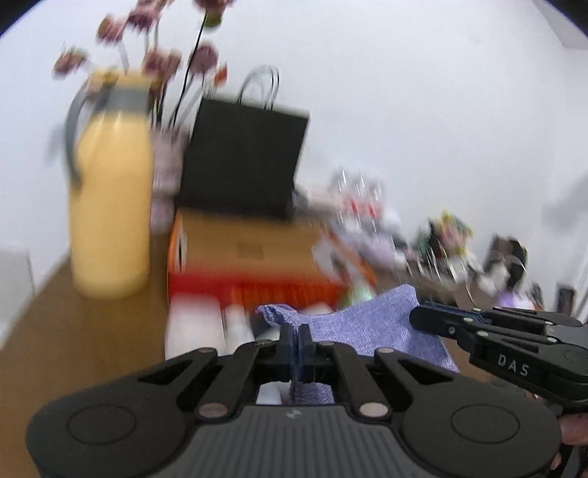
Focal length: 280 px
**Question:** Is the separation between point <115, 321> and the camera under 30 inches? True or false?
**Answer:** True.

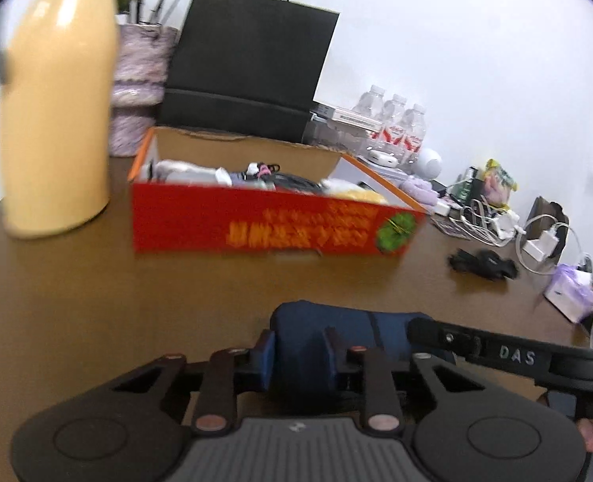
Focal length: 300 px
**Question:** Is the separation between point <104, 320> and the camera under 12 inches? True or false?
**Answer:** True.

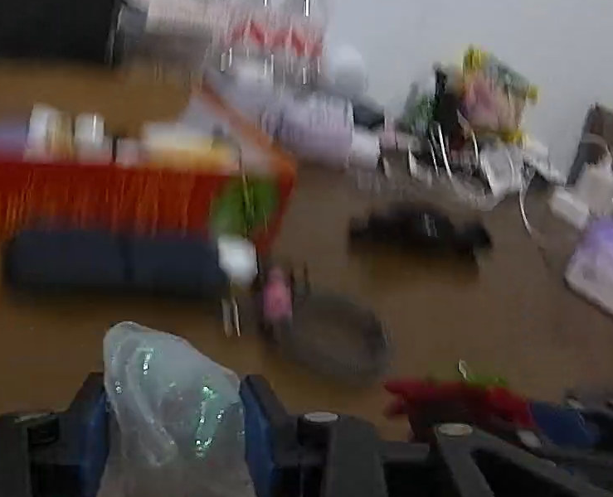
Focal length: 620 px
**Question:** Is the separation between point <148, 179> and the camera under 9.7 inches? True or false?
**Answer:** False.

